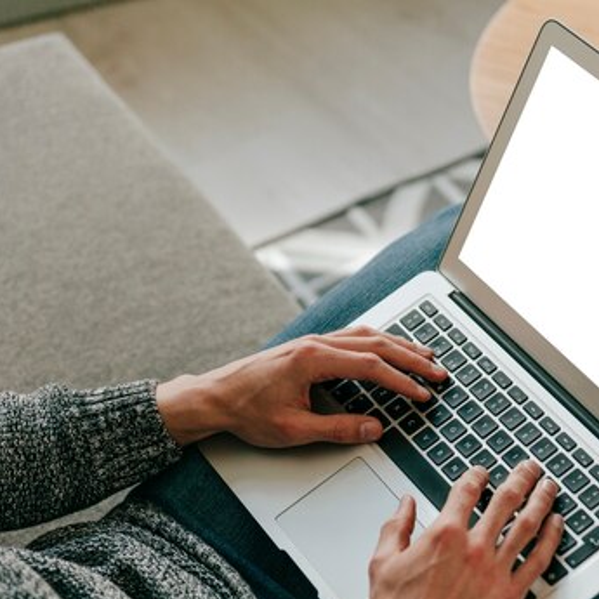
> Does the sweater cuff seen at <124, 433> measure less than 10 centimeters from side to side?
Yes.
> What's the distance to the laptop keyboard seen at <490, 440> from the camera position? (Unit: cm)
130.6
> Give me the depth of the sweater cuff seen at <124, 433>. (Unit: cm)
131.8
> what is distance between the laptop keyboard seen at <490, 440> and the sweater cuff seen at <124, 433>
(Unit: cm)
28.7
